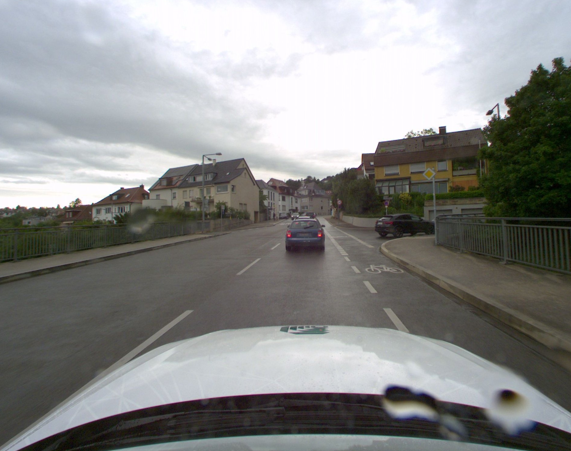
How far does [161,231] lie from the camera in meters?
21.6

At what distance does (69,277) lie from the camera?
9.00 metres

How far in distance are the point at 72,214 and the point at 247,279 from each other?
85133 millimetres

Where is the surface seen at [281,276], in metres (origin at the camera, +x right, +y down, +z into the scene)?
(-0.08, 1.28, 7.60)

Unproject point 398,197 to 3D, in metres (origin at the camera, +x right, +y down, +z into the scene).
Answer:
(13.68, -3.35, 34.79)

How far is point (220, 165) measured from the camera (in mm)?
56771

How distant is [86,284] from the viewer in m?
7.86

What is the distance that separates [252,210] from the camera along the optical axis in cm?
5331

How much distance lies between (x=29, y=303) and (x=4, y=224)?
58889mm

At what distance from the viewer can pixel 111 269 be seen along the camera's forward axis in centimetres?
1027

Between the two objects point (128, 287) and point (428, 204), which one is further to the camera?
point (428, 204)

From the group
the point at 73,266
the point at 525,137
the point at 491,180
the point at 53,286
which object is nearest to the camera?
the point at 53,286

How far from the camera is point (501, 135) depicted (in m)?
13.9

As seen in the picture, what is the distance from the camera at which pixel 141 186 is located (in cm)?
6833

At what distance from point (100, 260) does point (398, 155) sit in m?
35.8

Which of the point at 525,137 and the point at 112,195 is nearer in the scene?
the point at 525,137

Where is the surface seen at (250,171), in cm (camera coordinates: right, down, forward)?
(-673, -1039, 5697)

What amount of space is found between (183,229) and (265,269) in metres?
18.0

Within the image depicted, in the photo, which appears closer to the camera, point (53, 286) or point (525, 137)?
point (53, 286)

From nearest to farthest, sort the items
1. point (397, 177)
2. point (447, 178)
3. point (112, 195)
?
1. point (447, 178)
2. point (397, 177)
3. point (112, 195)

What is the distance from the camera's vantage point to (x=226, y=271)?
28.2ft

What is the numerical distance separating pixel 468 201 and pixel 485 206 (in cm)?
1340

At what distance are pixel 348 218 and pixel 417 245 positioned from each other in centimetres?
3114
